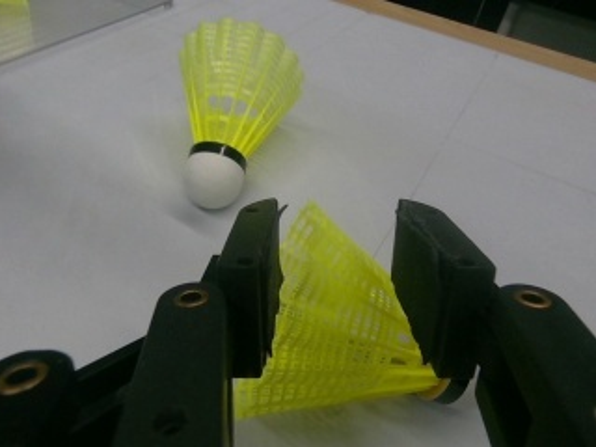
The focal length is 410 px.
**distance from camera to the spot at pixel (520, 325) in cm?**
roughly 6.1 centimeters

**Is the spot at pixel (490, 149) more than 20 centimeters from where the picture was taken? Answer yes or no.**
yes

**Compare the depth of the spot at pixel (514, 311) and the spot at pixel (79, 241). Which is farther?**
the spot at pixel (79, 241)

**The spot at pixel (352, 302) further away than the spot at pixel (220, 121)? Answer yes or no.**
no

